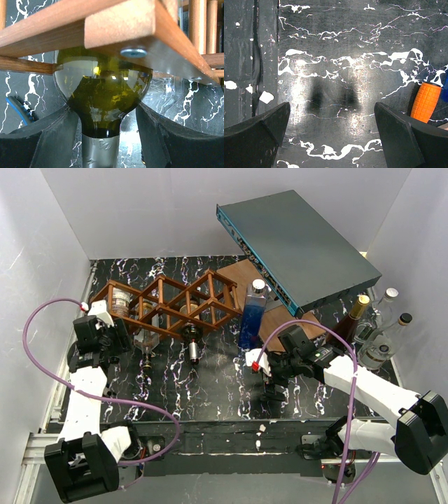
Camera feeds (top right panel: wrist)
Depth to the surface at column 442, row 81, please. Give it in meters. roughly 0.231 meters
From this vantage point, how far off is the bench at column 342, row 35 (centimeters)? roughly 22.4 centimeters
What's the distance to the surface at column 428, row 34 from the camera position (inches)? roughly 9.0 inches
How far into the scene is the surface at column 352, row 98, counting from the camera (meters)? roughly 0.229 meters
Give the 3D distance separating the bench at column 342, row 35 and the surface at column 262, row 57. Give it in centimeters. roughly 12.8 centimeters
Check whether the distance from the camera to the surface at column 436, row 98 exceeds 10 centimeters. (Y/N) Y
